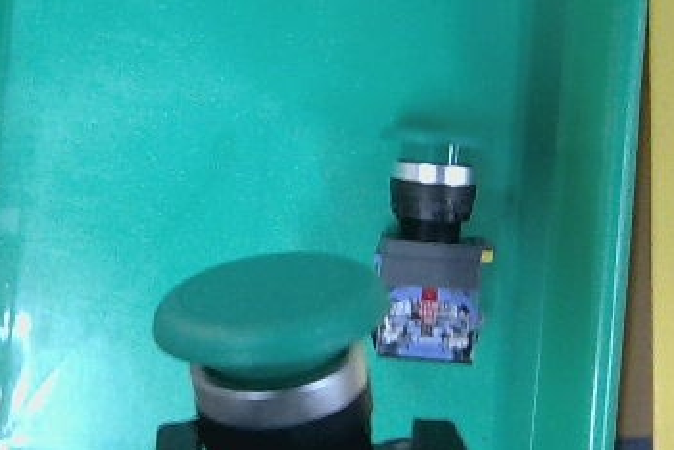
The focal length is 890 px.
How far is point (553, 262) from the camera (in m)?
0.318
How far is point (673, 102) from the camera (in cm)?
30.0
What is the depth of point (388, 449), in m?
0.152
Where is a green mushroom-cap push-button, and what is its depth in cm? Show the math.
Pixel: (269, 316)
Opposite edges: (154, 317), (381, 317)
Span in the image = 381 - 154 = 227 px
True span ≈ 3.7 cm
Distance = focal length × true span / span in the image = 890 × 3.7 / 227 = 14.5 cm
